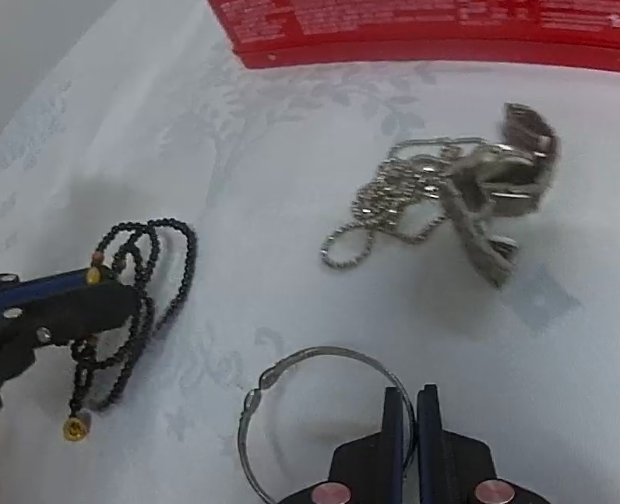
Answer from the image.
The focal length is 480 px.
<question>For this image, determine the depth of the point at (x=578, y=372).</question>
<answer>about 11.4 cm</answer>
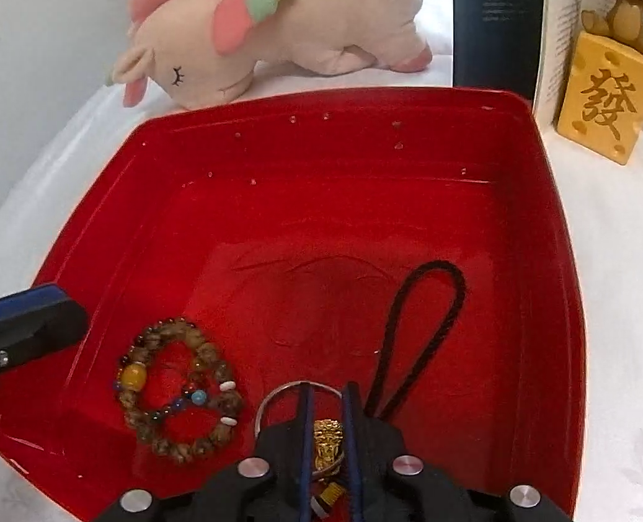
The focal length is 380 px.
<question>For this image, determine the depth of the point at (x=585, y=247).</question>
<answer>about 18.3 cm</answer>
